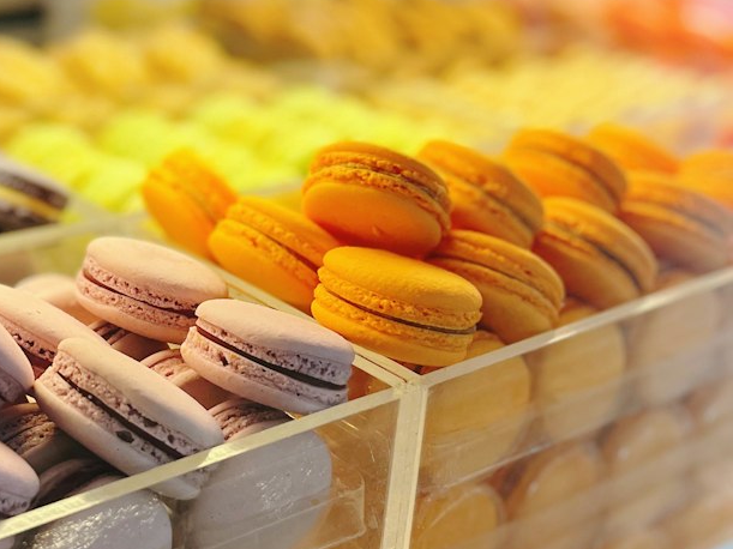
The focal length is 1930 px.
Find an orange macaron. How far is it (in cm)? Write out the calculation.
Pixel: (397, 307)
Endpoints: (320, 279), (474, 332)
Size in the image = √((474 − 320)² + (332 − 279)²) = 163 px
Real size ≈ 4.2 cm
Distance = focal length × real size / size in the image = 1930 × 4.2 / 163 = 49.7 cm
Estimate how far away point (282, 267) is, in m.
0.522
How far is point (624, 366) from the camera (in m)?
0.552
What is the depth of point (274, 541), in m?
0.467
